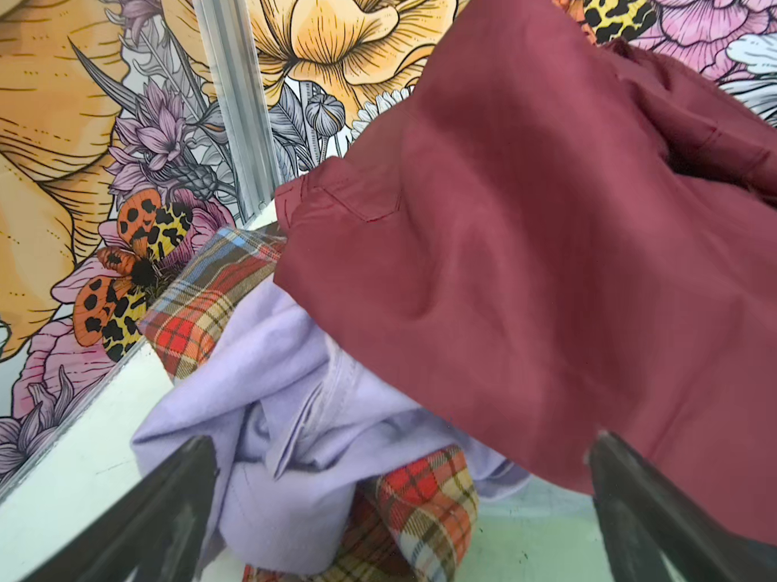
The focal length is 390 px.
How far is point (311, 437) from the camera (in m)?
0.148
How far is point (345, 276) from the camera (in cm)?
16.0
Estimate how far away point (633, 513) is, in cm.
8.1
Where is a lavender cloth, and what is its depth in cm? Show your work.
Position in the image: (309, 426)
Endpoints: (248, 564), (386, 384)
Span in the image = √((386 - 248)² + (564 - 384)²) = 227 px
True span ≈ 7.8 cm
Depth = focal length × true span / span in the image = 390 × 7.8 / 227 = 13.4 cm
